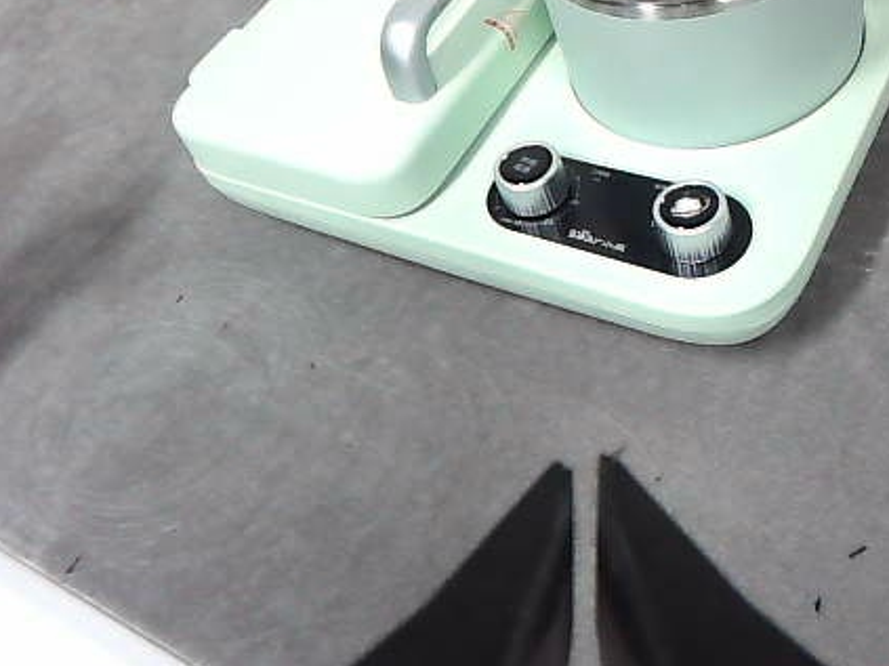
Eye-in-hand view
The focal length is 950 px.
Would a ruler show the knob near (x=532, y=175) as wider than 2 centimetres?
yes
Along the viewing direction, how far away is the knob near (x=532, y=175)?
44.4 centimetres
